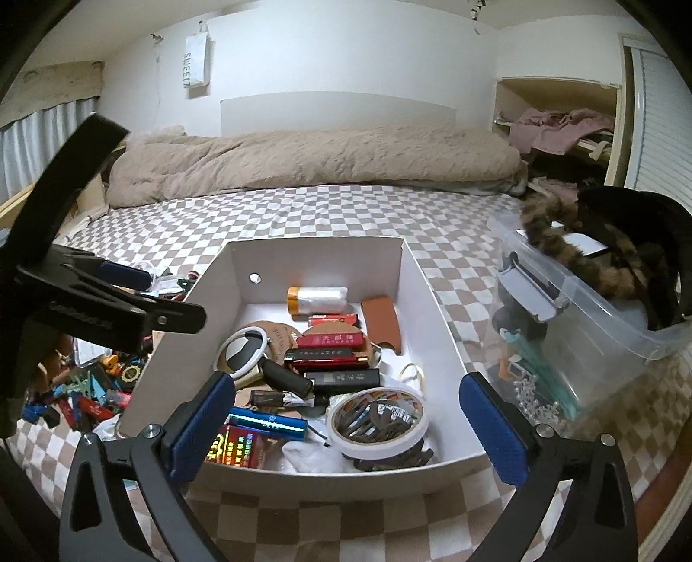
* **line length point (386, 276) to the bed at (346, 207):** 44.5 cm
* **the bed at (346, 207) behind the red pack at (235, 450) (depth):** 58.2 cm
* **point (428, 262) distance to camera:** 53.3 cm
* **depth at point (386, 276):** 40.2 cm
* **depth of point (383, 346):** 35.3 cm
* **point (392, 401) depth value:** 24.4 cm
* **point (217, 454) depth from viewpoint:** 18.8 cm
